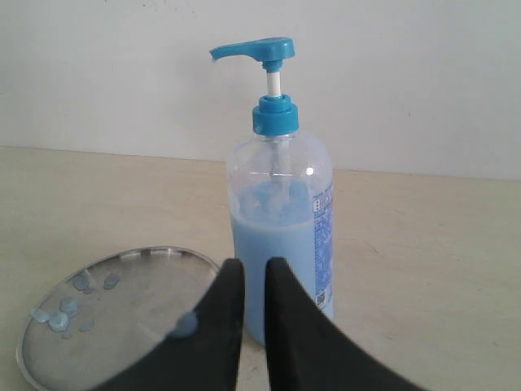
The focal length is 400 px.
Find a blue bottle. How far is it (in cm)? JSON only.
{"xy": [279, 171], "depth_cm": 29.4}
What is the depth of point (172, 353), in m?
0.070
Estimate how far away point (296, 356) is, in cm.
7.0
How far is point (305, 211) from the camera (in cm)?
29.8
